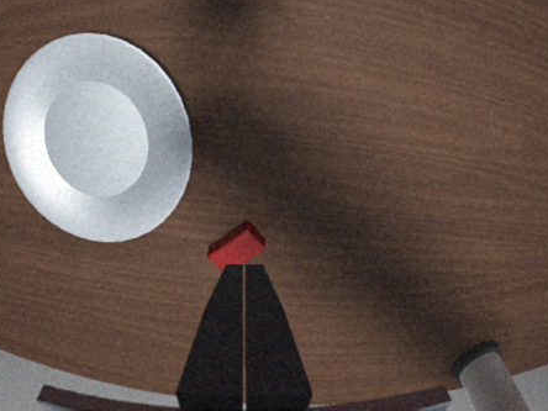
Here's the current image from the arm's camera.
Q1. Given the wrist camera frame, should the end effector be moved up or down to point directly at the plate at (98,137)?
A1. Up.

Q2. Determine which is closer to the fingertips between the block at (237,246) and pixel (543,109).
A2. The block at (237,246).

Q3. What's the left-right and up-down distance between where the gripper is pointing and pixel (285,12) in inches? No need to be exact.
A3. 1 inch to the right, 4 inches up.

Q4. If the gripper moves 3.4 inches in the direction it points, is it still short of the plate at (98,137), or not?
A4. Yes.

